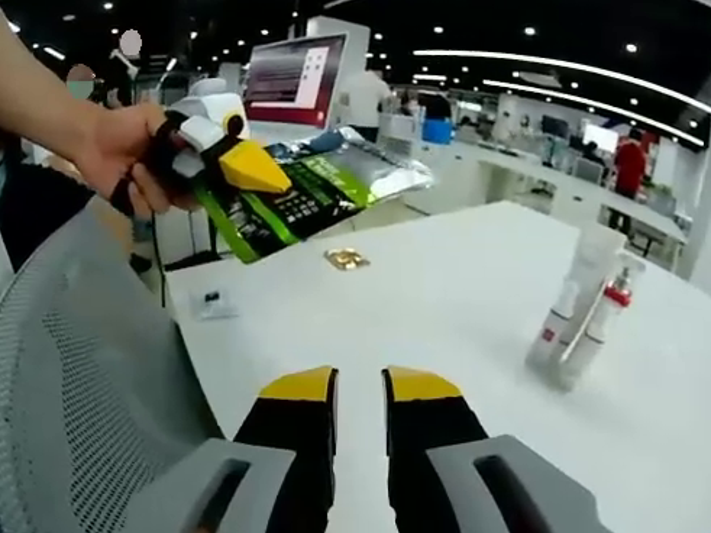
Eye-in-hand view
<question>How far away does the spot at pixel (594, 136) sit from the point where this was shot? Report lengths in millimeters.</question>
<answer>3400 millimeters</answer>
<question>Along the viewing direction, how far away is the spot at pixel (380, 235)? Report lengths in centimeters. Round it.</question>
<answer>66 centimeters</answer>
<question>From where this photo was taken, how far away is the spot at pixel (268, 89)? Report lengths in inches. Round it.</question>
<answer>26 inches</answer>
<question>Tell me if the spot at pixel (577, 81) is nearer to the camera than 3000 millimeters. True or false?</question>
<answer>false</answer>
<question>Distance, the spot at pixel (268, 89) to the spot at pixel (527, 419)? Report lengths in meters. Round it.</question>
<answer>0.83 meters</answer>
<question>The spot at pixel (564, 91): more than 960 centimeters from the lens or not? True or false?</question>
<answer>false</answer>
